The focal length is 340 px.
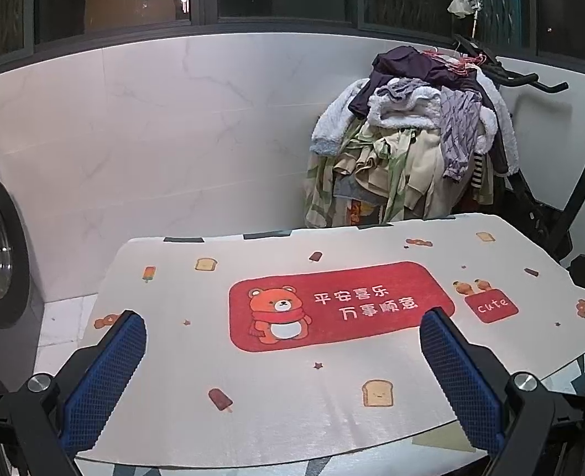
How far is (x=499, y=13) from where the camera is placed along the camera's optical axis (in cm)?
139.4

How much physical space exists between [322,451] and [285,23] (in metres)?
1.43

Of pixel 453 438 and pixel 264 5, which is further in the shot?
pixel 264 5

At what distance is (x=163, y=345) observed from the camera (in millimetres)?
468

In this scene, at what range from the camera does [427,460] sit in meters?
0.31

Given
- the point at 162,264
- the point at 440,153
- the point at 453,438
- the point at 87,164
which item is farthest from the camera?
the point at 87,164

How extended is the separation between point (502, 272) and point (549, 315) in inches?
5.94

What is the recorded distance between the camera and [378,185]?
1068 millimetres

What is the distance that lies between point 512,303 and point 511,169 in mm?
729

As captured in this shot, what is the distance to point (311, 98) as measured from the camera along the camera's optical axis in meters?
1.31

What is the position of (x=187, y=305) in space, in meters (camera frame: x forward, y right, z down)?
(0.548, -0.175, 0.116)

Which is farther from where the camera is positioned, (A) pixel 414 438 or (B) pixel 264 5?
(B) pixel 264 5

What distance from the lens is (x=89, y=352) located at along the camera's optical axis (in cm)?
8.4

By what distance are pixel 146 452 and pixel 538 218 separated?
4.475 feet

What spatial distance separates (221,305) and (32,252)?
3.539 ft

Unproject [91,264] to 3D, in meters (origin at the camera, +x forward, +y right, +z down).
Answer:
(1.236, -0.830, 0.124)

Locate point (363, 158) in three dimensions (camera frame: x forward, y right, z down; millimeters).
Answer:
(1098, 238, -262)

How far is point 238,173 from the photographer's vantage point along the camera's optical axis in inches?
52.50

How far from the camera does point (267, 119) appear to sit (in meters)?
1.28

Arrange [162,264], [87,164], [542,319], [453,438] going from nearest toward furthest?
[453,438], [542,319], [162,264], [87,164]

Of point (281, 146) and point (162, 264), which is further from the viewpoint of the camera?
point (281, 146)

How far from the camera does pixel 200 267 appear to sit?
2.140 feet

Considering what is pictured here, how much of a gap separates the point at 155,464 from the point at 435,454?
1.055 feet
